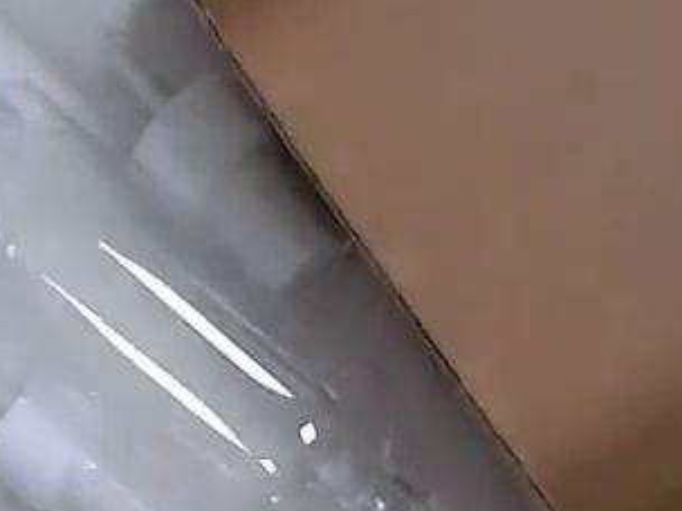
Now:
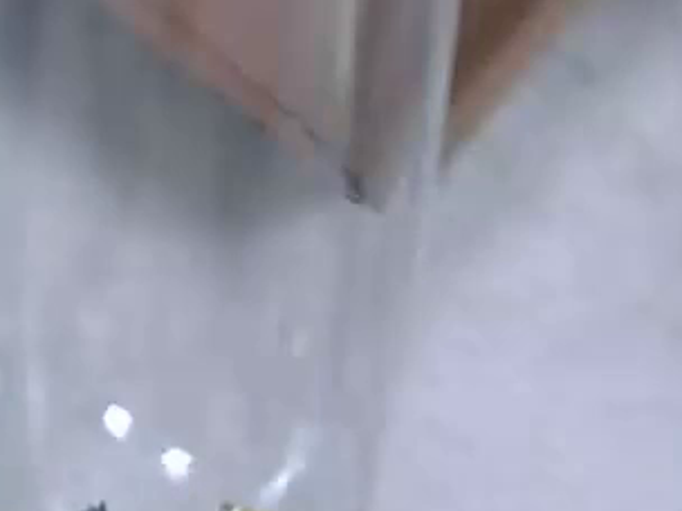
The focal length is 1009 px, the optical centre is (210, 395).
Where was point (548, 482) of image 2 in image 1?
out of view
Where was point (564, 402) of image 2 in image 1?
out of view
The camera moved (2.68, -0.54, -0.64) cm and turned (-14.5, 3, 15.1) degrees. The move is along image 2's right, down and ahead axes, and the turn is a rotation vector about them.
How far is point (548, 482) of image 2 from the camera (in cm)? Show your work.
Match in image 1: out of view, so can't triangulate
Depth by eye ≈ 21.7 cm
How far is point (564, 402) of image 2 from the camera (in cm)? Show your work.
Match in image 1: out of view, so can't triangulate
Depth by eye ≈ 21.2 cm
